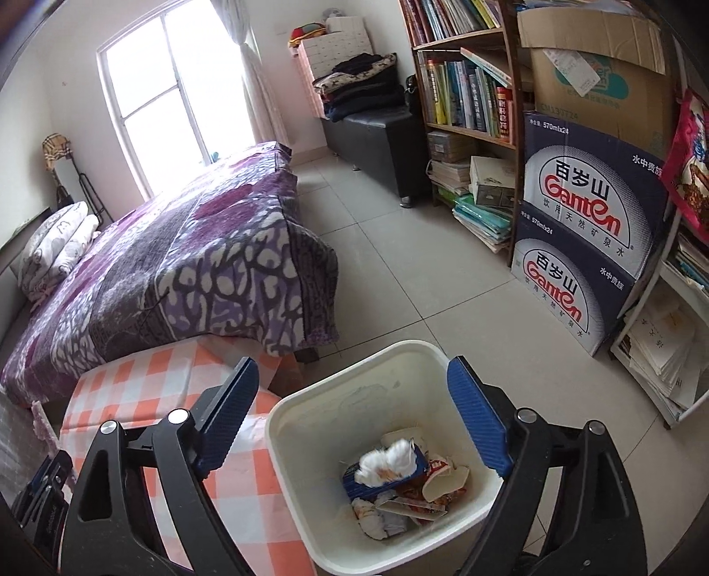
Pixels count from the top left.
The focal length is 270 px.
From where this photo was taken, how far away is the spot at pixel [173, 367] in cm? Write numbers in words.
thirty-seven centimetres
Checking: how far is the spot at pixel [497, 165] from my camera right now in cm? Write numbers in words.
sixty-eight centimetres
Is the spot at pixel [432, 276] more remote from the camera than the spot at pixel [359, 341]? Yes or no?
yes
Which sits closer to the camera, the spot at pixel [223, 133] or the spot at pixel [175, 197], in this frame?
the spot at pixel [175, 197]
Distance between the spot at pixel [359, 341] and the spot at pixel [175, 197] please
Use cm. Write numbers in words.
one hundred five centimetres
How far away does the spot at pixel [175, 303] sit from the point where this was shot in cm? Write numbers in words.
forty-three centimetres
